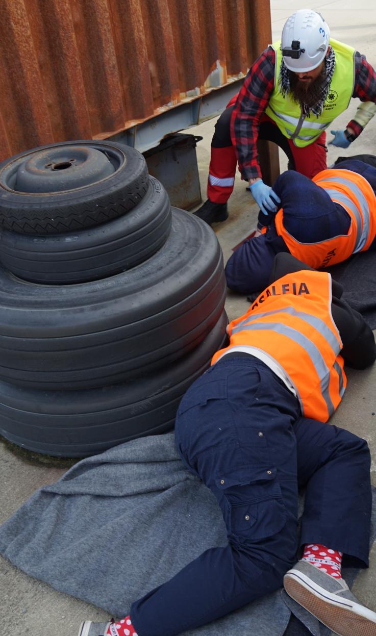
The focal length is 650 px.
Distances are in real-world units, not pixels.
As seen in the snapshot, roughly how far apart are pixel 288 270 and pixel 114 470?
111cm

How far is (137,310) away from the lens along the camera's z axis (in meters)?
2.31

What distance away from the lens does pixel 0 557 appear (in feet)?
7.48

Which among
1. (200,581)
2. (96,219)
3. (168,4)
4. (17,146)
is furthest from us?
(168,4)

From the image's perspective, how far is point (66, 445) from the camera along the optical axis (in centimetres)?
254

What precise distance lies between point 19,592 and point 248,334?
3.82 feet

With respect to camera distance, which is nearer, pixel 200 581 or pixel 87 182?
pixel 200 581

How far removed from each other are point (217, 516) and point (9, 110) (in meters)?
1.97

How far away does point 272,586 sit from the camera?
1919 mm

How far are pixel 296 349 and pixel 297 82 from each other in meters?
2.07

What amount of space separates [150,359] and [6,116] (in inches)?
53.0

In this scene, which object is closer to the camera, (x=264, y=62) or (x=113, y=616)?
(x=113, y=616)

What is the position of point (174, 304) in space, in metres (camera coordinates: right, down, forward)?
(-0.05, -0.05, 2.41)

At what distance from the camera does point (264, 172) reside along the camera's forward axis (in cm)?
473

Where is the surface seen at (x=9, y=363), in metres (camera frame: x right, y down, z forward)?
(-0.65, 0.17, 2.38)

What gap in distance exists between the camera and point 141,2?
344cm

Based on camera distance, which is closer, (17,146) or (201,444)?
(201,444)

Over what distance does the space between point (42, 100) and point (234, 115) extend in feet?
4.47

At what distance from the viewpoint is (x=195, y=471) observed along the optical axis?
86.3 inches

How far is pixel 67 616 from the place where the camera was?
205 cm

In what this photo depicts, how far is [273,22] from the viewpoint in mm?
10645

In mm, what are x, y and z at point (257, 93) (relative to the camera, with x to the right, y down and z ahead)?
(416, -1335, 3816)

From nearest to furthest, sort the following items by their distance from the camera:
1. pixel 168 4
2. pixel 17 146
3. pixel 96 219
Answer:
1. pixel 96 219
2. pixel 17 146
3. pixel 168 4
